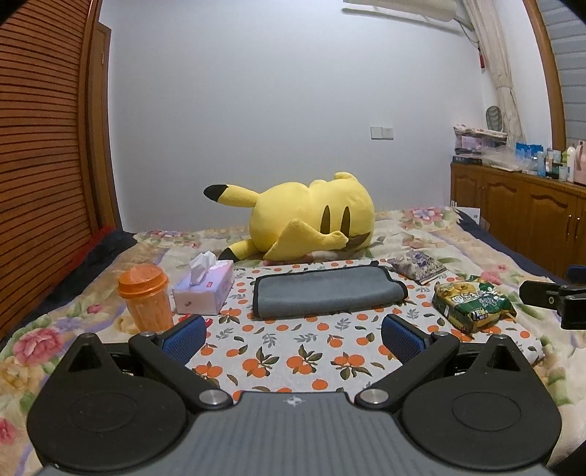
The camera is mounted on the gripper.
estimated depth of the bed at pixel (476, 238) (centimeters) = 86.8
lens-to-point at (492, 124) distance (centimeters) = 157.5
farthest of the snack packet at pixel (473, 300) and the towel at pixel (328, 293) = towel
the tissue box at pixel (205, 289) vs the point at (351, 47) farther = point at (351, 47)
range offset the point at (166, 226) behind the point at (80, 209) (centimeters) = 110.7
the point at (414, 189) depth (from camera) (centimeters) = 185.6
depth of the point at (151, 273) (centimeters) = 36.6
line length the point at (151, 273) to the bed at pixel (476, 238) (centimeters) = 103.5
